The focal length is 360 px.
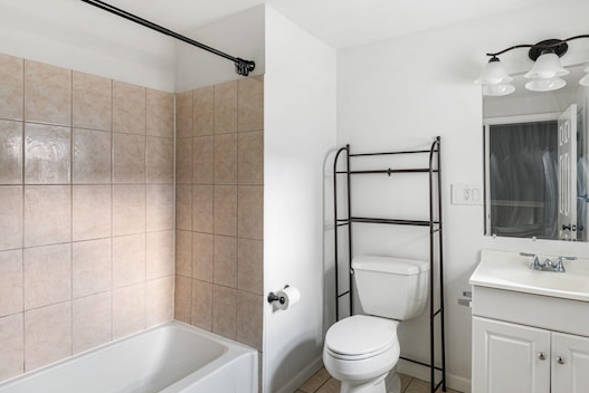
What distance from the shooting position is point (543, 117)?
191 cm

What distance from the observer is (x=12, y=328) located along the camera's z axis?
5.70ft

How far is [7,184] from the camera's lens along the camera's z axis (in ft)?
5.62

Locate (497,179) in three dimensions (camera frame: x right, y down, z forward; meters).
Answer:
(1.18, -0.10, 2.04)

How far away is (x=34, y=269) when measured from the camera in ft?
5.92

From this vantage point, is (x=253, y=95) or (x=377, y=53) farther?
(x=377, y=53)

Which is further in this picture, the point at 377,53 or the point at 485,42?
the point at 377,53

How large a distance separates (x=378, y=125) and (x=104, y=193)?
1.73 m

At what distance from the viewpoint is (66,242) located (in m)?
1.91

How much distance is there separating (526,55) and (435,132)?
0.62 metres

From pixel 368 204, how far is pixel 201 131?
1.20 metres

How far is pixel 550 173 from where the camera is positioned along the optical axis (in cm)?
189

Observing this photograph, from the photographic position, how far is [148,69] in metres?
2.28

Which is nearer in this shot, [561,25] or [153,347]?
[561,25]

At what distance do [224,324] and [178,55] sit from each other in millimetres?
1744

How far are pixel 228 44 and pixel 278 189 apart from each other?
2.97ft

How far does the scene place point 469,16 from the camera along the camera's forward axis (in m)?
2.06

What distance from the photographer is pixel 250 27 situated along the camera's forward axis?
204cm

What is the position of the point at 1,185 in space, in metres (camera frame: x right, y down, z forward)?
(-1.32, -0.05, 1.70)

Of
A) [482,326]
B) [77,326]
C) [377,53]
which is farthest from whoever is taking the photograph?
[377,53]

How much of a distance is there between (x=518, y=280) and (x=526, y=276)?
14 centimetres

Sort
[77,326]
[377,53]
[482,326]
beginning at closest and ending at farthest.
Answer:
[482,326] < [77,326] < [377,53]

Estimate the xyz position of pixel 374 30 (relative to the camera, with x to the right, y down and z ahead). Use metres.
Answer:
(0.51, -1.05, 2.27)
